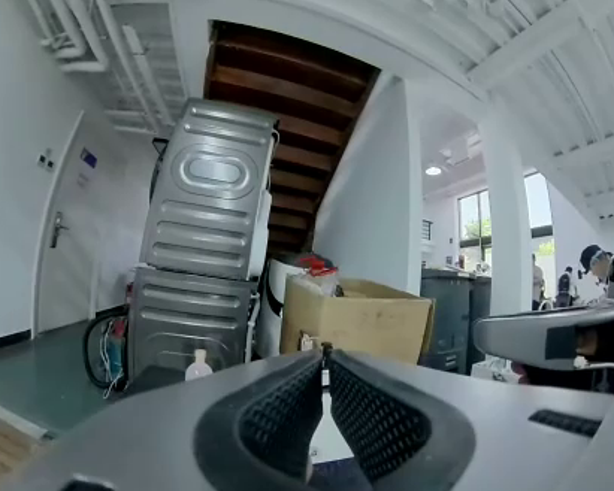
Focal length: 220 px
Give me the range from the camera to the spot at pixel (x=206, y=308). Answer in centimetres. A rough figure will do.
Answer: Looks like 90 cm.
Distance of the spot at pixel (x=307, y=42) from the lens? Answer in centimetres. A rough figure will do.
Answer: Maybe 130 cm.
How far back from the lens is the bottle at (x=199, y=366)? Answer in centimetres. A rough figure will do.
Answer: That's 56 cm.
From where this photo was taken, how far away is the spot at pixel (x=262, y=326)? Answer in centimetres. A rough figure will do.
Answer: It's about 168 cm away.
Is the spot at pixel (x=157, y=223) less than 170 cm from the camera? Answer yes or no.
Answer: Yes
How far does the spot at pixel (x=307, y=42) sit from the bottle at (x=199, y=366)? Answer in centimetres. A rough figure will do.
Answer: My estimate is 198 cm.
